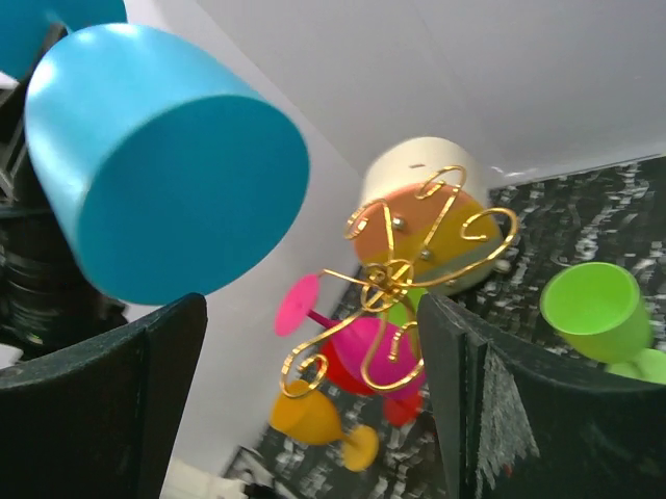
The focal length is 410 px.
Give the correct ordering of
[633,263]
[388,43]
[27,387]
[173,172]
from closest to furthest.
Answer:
[27,387] → [173,172] → [633,263] → [388,43]

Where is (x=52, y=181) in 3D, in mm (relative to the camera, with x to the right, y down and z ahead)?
(-76, -20, 110)

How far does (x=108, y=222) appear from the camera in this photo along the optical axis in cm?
10.6

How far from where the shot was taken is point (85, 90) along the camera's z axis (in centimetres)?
10.9

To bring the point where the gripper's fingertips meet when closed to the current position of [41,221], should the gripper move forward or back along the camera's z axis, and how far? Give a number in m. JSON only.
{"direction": "forward", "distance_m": 0.074}

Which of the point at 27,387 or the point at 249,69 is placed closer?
the point at 27,387

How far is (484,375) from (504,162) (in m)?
0.855

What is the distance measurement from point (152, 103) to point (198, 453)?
930 millimetres

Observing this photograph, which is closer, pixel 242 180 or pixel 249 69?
pixel 242 180

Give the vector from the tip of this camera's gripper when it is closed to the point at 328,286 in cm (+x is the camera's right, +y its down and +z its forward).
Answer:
(-0.6, 6.8, 90.9)

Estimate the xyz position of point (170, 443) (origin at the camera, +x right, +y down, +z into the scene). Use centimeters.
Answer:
(-4.6, 5.4, 11.5)

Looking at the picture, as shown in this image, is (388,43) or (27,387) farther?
(388,43)

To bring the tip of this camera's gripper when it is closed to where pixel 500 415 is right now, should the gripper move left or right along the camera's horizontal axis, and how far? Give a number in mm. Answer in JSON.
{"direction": "right", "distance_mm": 40}

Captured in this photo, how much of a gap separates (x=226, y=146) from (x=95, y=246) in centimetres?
4.5

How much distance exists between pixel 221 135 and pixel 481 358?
0.087 m

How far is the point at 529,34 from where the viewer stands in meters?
0.630

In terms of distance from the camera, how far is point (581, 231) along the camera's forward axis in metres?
0.648

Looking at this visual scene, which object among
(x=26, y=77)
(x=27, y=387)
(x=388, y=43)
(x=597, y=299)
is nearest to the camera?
(x=27, y=387)

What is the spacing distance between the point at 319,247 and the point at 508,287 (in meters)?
0.499

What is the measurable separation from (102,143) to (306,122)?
1000 mm

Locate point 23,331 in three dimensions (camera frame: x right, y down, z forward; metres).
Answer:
(-0.210, 0.053, 0.274)

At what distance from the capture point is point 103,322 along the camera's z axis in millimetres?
299

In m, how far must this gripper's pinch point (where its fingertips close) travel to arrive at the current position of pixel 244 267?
0.032

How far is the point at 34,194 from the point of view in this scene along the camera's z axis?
0.205 metres

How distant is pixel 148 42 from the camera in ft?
0.398

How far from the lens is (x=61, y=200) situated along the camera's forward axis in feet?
0.347

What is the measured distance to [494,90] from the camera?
73.4cm
